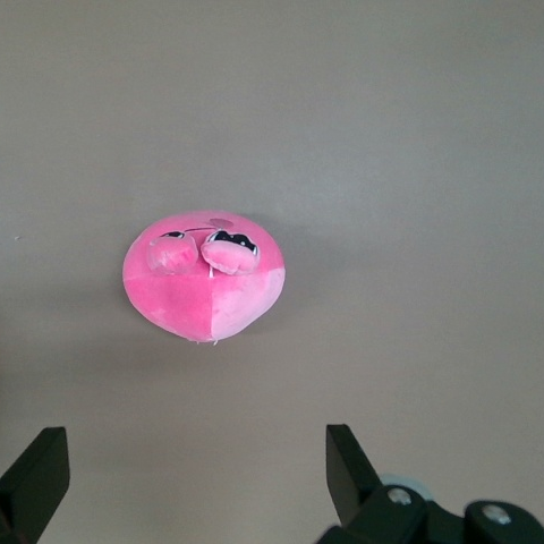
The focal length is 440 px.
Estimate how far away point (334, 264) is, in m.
0.590
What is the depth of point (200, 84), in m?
0.568
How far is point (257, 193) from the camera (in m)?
0.582
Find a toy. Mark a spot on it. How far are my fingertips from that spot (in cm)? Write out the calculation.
Where the fingertips would meet: at (197, 433), depth ≈ 16.4 cm
Toy: at (204, 274), depth ≈ 45.0 cm
Forward = object depth - fingertip depth = 45.0 - 16.4 = 28.6 cm
Right of the fingertips ≈ -1.1 cm
Down from the fingertips ≈ -5.9 cm
Distance = √(forward² + right² + down²) = √(28.6² + (-1.1)² + (-5.9)²) = 29.2 cm
